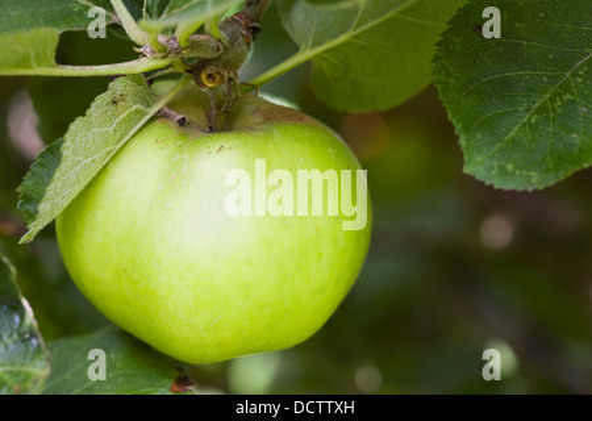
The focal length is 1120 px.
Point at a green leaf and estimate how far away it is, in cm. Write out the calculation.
Location: (86, 149)
Opposite edges: (21, 241), (186, 76)
Span in the image = √((186 − 21)² + (241 − 76)²) = 233 px
Physical span ≈ 5.8 cm
Distance = focal length × physical span / span in the image = 1120 × 5.8 / 233 = 27.9 cm
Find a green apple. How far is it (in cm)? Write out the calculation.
Location: (215, 249)
Opposite edges: (65, 257), (370, 212)
Span in the image = √((370 − 65)² + (257 − 212)²) = 308 px
Physical span ≈ 7.9 cm
Distance = focal length × physical span / span in the image = 1120 × 7.9 / 308 = 28.7 cm
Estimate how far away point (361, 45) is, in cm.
32.7
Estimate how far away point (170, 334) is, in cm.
28.9
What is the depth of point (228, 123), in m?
0.320
